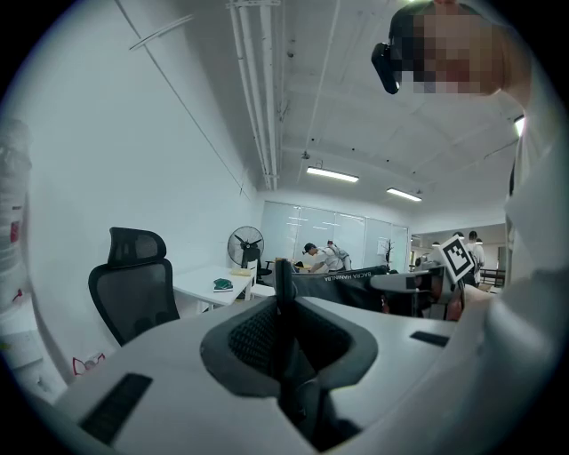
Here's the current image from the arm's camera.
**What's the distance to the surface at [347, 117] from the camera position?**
Approximately 2.180 m.

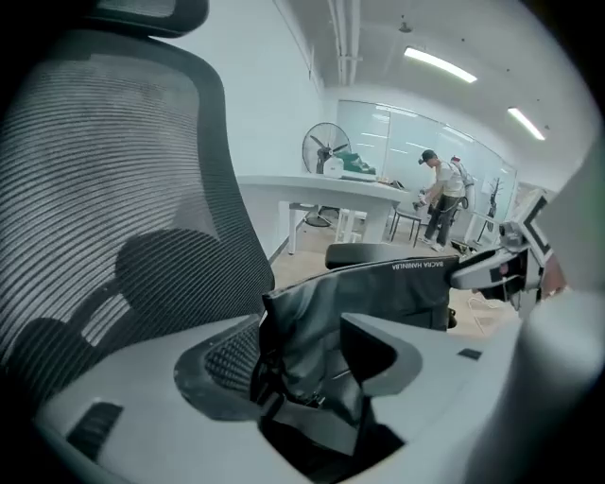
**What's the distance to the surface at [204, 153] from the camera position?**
Approximately 0.161 m.

